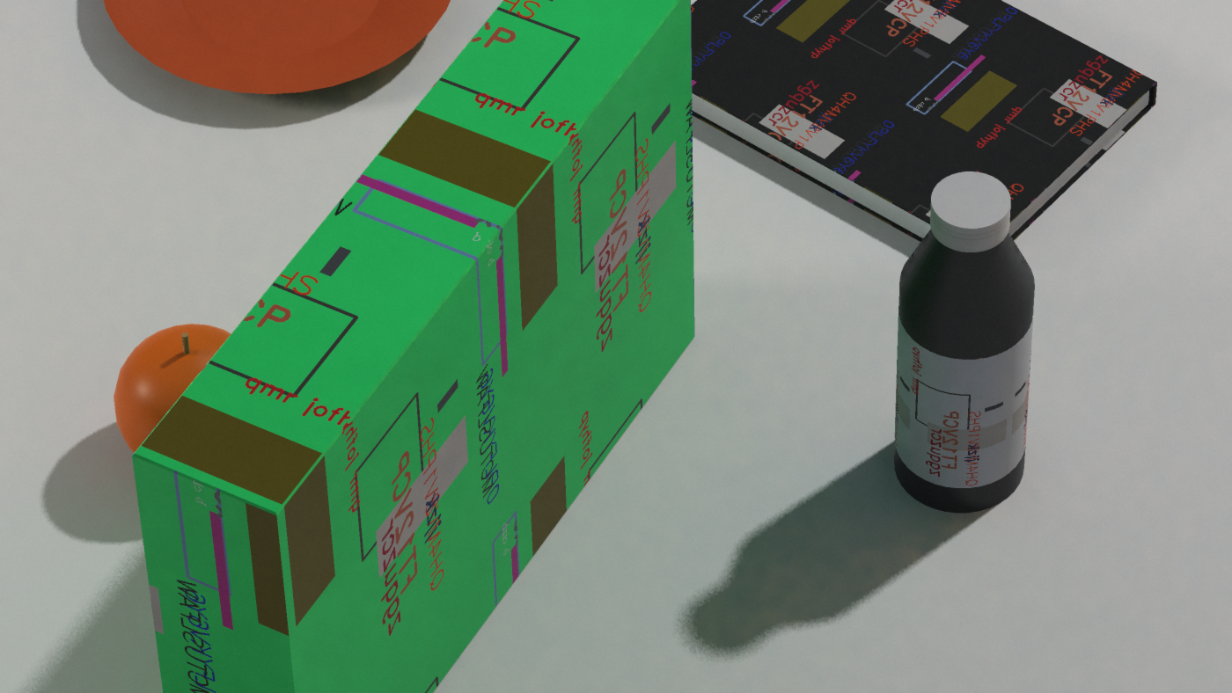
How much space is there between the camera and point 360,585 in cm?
190.3

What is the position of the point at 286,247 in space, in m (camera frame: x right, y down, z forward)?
(-0.136, -0.041, 2.170)

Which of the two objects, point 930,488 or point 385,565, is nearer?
point 385,565

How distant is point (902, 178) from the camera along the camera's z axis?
7.122 ft

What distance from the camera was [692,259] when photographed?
209.6cm

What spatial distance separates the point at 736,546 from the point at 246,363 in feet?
0.901

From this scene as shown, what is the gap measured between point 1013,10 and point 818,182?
124 mm

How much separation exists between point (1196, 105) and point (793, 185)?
177 millimetres

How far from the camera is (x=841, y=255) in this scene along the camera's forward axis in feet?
7.090

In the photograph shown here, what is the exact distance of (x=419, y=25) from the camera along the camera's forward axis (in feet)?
7.343

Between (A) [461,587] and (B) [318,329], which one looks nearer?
(B) [318,329]

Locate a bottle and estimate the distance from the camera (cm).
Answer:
(964, 352), 199.6 cm

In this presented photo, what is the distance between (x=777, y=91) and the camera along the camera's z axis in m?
2.207

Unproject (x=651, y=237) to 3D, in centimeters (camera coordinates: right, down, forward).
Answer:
(1.4, -4.2, 204.5)

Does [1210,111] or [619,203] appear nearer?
[619,203]

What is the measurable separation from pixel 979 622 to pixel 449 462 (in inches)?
9.06

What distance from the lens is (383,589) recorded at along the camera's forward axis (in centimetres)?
192.4

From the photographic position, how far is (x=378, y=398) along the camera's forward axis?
1856 millimetres
